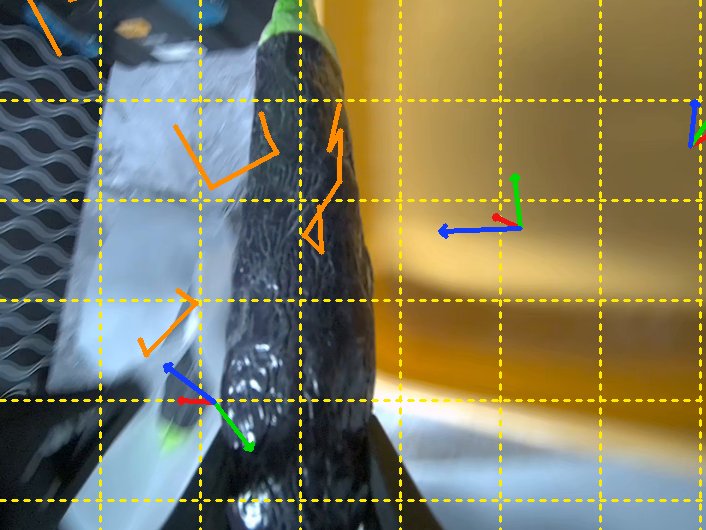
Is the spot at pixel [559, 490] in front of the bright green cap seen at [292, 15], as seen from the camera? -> No.
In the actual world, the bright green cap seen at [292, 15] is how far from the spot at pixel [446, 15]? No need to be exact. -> 20 cm.
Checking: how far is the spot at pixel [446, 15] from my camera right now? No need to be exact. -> 24 cm.
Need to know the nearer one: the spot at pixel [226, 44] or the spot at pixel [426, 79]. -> The spot at pixel [426, 79].
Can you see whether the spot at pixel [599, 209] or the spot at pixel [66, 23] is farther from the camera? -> The spot at pixel [66, 23].
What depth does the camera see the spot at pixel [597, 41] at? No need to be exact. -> 21 cm.
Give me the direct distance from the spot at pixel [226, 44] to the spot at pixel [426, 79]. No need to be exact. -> 24 cm.
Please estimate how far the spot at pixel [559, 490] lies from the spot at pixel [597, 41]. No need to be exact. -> 24 cm.
